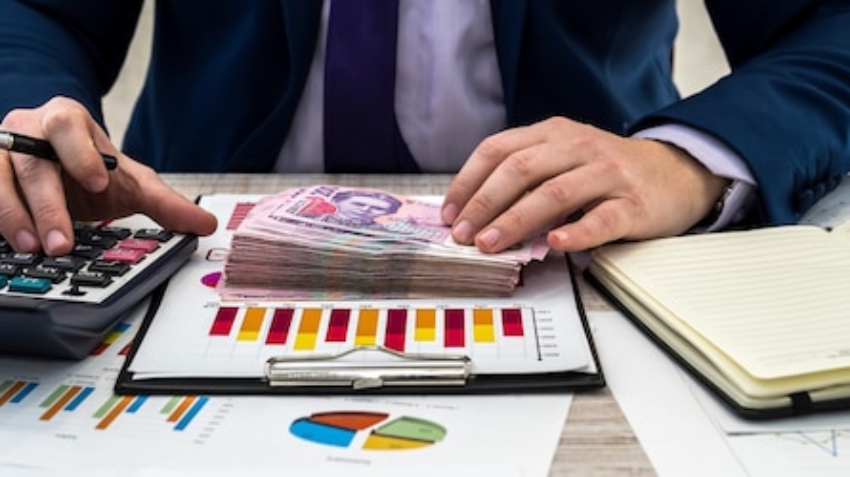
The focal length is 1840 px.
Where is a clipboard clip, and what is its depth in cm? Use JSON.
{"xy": [367, 369], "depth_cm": 87.1}
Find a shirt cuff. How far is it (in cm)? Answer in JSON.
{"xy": [717, 166], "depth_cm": 106.9}
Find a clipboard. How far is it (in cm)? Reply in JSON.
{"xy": [360, 336], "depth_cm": 91.1}
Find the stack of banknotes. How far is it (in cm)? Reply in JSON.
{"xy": [360, 250], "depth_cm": 97.1}
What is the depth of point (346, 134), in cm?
129.2
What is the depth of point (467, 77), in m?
1.304
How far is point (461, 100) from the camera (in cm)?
130.2
